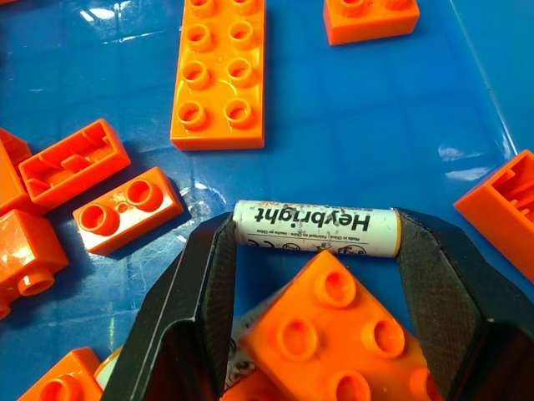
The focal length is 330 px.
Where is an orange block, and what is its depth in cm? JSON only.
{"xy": [333, 322], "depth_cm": 8.4}
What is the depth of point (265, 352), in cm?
8.0
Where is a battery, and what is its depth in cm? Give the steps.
Location: (316, 230)
Opposite edges: (236, 224), (400, 233)
Size in pixels = sqrt((400 - 236)^2 + (233 - 224)^2) = 164 px
Actual size: about 4.8 cm
Distance from the camera = focal length * actual size / size in pixels = 330 * 4.8 / 164 = 9.7 cm
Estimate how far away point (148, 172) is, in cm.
10.6
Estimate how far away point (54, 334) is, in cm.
10.2
